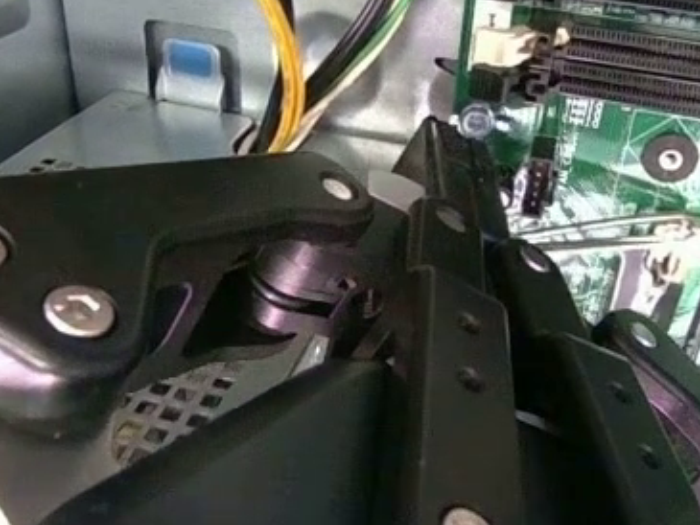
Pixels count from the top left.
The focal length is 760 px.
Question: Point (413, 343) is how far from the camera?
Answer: Around 8.7 cm

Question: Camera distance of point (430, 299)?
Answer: Around 9.3 cm

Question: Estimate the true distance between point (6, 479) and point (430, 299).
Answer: Around 4.9 cm

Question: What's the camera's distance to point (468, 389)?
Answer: Around 8.2 cm

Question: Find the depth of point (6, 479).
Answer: Around 6.7 cm

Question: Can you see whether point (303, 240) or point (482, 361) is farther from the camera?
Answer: Point (303, 240)

